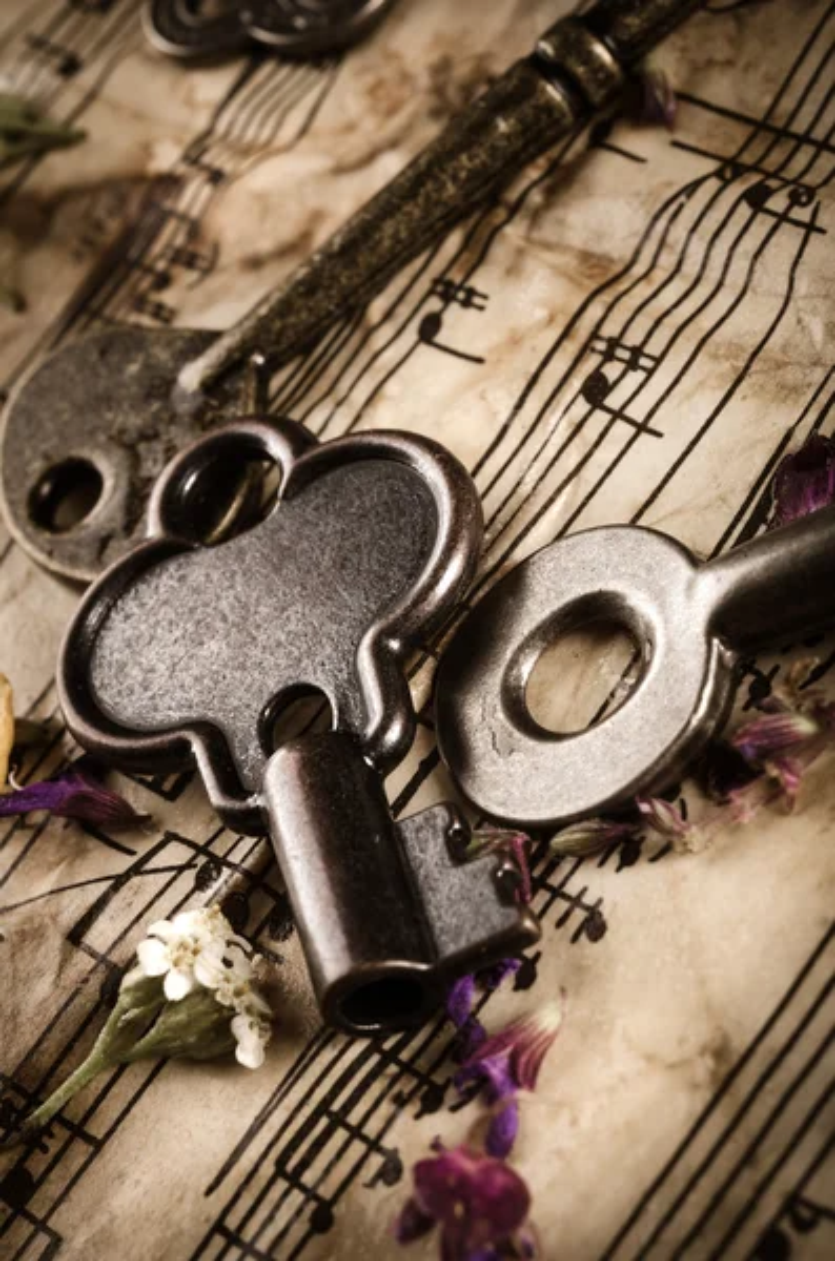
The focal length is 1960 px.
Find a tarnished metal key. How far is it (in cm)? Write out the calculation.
Pixel: (278, 648)
Edge pixels: (219, 429), (413, 1022)
Apparent span = sqrt((413 - 219)^2 + (1022 - 429)^2) = 624 px
True span ≈ 3.7 cm
Depth = focal length * true span / apparent span = 1960 * 3.7 / 624 = 11.6 cm
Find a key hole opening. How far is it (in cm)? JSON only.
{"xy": [583, 675], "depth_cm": 11.7}
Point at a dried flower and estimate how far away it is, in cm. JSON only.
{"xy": [510, 1070], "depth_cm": 10.9}
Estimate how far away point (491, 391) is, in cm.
13.1
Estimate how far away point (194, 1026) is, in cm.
11.4
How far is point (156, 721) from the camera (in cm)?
11.9
